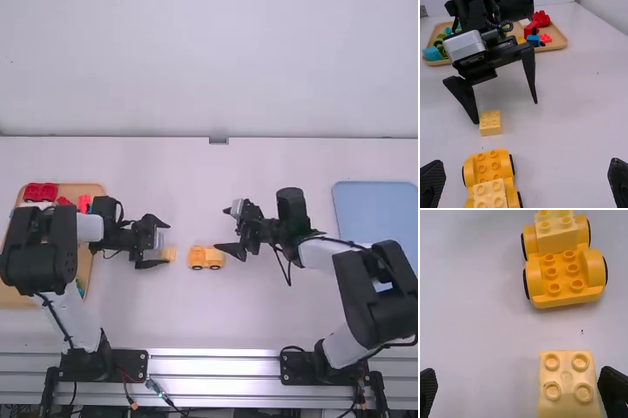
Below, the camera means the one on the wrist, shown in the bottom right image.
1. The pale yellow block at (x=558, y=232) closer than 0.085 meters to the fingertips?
nope
